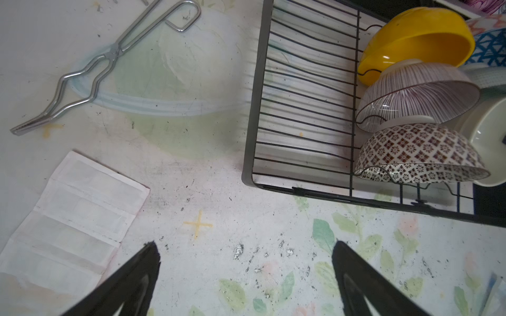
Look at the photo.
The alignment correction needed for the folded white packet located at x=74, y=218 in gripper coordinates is 18 cm to the left and 5 cm down.
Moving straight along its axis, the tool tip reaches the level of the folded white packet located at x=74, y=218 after 7 cm.
